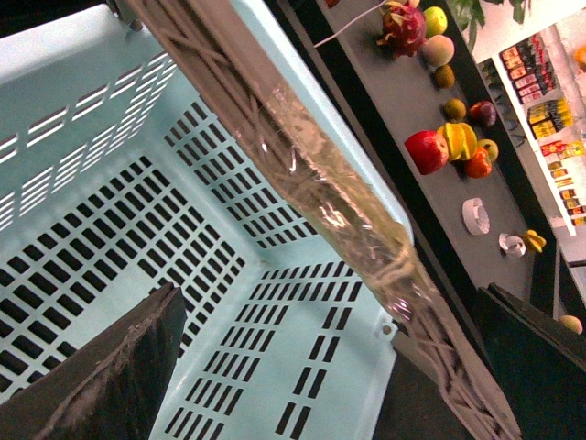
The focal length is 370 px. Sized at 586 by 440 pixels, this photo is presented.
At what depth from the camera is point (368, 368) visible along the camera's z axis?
10.60 inches

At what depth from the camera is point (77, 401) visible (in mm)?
60

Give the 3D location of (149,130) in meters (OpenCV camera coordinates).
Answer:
(-0.156, -0.103, 0.397)

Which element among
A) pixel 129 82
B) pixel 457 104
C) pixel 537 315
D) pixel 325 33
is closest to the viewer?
pixel 537 315

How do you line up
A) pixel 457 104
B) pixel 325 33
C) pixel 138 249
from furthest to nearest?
pixel 457 104, pixel 325 33, pixel 138 249

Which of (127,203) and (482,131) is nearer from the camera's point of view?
(127,203)

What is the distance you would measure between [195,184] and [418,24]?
0.736 meters

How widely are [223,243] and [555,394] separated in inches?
15.23

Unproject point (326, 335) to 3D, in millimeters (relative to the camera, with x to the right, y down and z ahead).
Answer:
(29, 95, 313)

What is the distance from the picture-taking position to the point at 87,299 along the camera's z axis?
0.328 metres

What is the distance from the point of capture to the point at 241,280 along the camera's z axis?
441 mm

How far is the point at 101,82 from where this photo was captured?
22.1 cm

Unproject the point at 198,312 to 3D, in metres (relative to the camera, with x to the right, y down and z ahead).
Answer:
(-0.102, 0.094, 0.395)

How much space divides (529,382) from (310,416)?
0.206 meters

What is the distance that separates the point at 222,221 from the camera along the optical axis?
43.9cm

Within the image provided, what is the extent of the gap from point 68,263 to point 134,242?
6.1cm

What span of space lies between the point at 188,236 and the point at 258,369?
168mm

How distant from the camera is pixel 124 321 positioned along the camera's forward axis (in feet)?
0.258

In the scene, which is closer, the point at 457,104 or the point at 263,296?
the point at 263,296

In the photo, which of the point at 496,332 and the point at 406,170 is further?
the point at 406,170

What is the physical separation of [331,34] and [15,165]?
552 mm

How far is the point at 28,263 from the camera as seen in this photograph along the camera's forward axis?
1.000 feet

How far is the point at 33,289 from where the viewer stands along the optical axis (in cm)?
30.3
